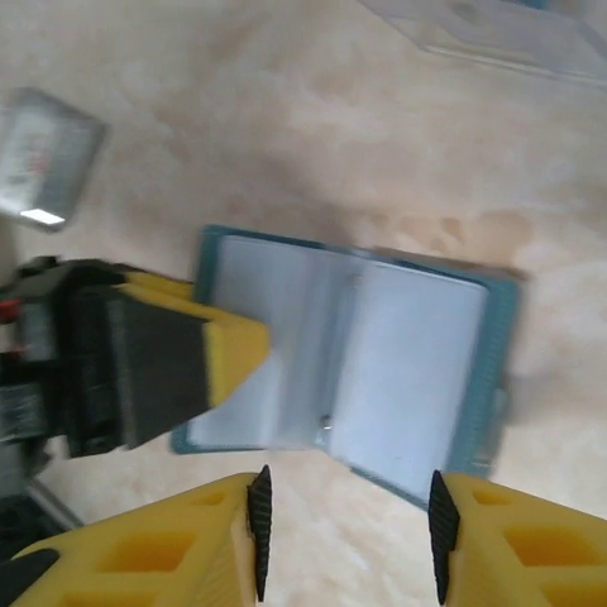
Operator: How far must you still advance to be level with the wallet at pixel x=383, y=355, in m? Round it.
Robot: Along the tool axis, the wallet at pixel x=383, y=355 sits beyond the tool tip by 0.12m.
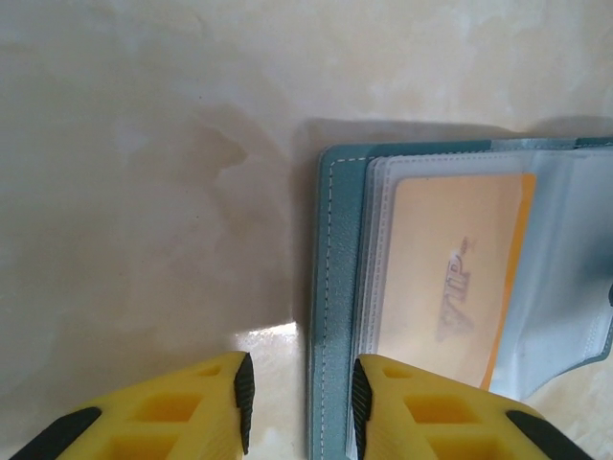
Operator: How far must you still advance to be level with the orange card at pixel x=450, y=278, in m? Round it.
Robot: Along the tool axis, the orange card at pixel x=450, y=278 sits beyond the tool tip by 0.03m.
